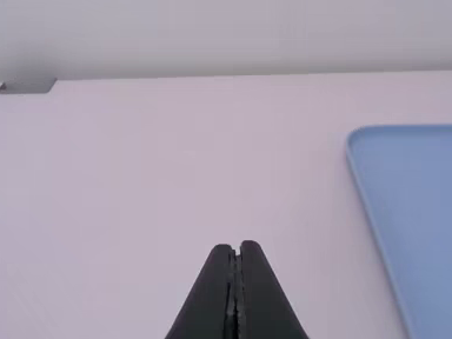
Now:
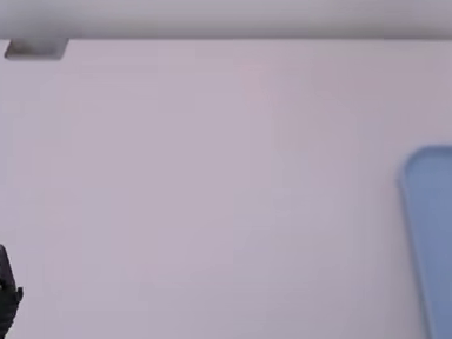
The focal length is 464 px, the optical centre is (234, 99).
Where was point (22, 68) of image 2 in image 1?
[13, 98]
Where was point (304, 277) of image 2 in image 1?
[265, 218]
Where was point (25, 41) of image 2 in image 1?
[16, 83]
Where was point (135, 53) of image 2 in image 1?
[115, 85]
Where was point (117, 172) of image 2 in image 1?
[95, 159]
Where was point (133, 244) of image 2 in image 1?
[109, 205]
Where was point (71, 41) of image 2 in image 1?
[58, 81]
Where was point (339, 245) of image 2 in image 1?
[296, 196]
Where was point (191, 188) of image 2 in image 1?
[162, 166]
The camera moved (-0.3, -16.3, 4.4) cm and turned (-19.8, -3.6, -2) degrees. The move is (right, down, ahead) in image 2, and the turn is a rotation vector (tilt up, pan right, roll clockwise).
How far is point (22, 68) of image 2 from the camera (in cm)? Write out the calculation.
Same point in image 1: (13, 98)
Lens distortion: small
Corrected for the turn = (13, 98) rotated by (19.8, 3.6, 2) degrees = (38, -75)
Shift in y = -75 − 68 = -143 px
Pixels from centre = -75 − 99 = -174 px
Depth = (focal length × move down − pixels from centre × move ahead) ÷ shift = (464 × (-16.3) − (-174) × 4.4) ÷ (-143) = (-7563.2 − (-765.6)) ÷ (-143) = -6797.6 ÷ (-143) = 47.5 cm
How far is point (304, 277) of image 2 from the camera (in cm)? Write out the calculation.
Same point in image 1: (265, 218)
Lens distortion: small
Corrected for the turn = (265, 218) rotated by (19.8, 3.6, 2) degrees = (292, 57)
Shift in y = 57 − 277 = -220 px
Pixels from centre = 57 − 99 = -42 px
Depth = (focal length × move down − pixels from centre × move ahead) ÷ shift = (464 × (-16.3) − (-42) × 4.4) ÷ (-220) = (-7563.2 − (-184.8)) ÷ (-220) = -7378.4 ÷ (-220) = 33.5 cm
